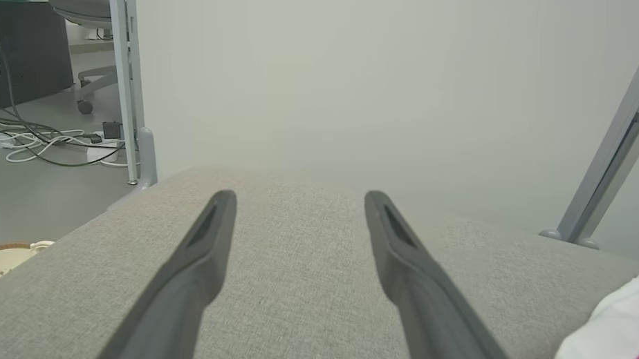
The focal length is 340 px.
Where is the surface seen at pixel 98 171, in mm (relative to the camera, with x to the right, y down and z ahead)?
(-808, -29, 1204)

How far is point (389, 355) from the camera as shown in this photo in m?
0.225

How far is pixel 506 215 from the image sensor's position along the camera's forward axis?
0.693 meters

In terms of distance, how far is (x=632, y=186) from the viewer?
1.999ft

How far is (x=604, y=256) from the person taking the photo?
15.20 inches

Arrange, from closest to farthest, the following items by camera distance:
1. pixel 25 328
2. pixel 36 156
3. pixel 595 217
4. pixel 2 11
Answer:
pixel 25 328 → pixel 595 217 → pixel 36 156 → pixel 2 11

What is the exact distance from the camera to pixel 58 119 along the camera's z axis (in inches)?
61.42

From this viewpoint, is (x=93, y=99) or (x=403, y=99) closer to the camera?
(x=403, y=99)

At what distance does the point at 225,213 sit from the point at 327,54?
25.33 inches

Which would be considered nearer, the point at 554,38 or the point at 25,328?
the point at 25,328

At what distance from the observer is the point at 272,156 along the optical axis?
812mm

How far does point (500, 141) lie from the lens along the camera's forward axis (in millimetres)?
642

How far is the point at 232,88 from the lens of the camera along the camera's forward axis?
773mm

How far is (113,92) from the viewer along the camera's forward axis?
1.977 metres

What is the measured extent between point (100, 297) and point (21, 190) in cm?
114.9

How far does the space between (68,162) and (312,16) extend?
1.121 meters

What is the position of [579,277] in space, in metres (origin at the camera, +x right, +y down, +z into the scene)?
(0.256, 0.097, 0.333)

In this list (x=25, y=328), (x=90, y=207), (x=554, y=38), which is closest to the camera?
(x=25, y=328)

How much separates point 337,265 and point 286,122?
1.688ft

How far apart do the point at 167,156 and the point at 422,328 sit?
966 mm

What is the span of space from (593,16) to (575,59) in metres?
0.066

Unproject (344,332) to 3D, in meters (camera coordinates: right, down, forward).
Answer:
(0.017, 0.107, 0.237)
